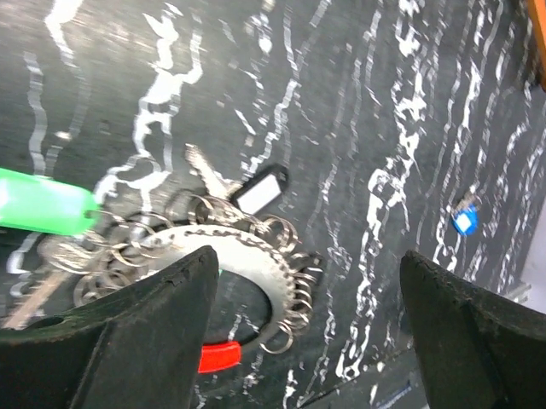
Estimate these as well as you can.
From the camera's perspective, is 'to the left of the green key near (22, 202)' a wrong description of where the white-labelled tag near (261, 189) is?

Yes

Suppose the lens is sharp at the distance of the white-labelled tag near (261, 189). Is the green key near (22, 202) blurry from being in front of the focus or behind the focus?

In front of the focus

Which side of the frame, right or left, would you cut away to lose the white-labelled tag near (261, 189) while keeping the green key near (22, 202)?

Right

